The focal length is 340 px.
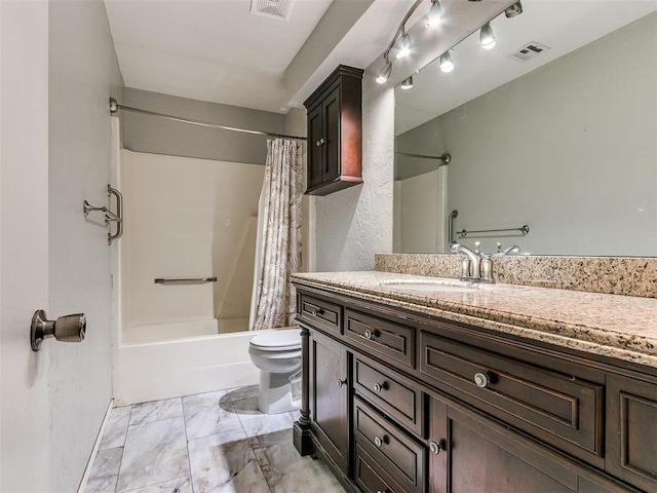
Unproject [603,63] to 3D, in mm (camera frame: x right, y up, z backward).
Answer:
(864, 576, -1069)

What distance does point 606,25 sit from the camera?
1.06 metres

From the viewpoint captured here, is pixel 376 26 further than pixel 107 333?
No

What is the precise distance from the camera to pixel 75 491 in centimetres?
138

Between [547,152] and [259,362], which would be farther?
[259,362]

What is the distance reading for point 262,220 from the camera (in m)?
2.81

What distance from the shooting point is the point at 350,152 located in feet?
6.83

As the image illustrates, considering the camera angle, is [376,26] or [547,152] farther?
[376,26]

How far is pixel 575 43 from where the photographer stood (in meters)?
1.14

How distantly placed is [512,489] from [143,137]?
350cm

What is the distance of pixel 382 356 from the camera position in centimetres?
108

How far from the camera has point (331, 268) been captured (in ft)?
8.21

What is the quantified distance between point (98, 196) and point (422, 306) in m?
1.84

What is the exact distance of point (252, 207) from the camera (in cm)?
349

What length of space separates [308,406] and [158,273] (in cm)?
215

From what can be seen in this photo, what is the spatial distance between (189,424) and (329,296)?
4.40 feet

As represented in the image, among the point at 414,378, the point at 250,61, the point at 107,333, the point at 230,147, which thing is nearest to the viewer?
the point at 414,378

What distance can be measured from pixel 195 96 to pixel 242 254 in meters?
1.57

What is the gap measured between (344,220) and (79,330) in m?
1.87

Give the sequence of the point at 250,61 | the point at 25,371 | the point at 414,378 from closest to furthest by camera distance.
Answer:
1. the point at 25,371
2. the point at 414,378
3. the point at 250,61

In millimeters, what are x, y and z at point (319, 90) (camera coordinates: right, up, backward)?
(-60, 1069, -2336)

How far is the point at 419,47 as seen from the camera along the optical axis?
1786 millimetres

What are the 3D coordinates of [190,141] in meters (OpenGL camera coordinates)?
(-1.33, 1.02, -3.28)
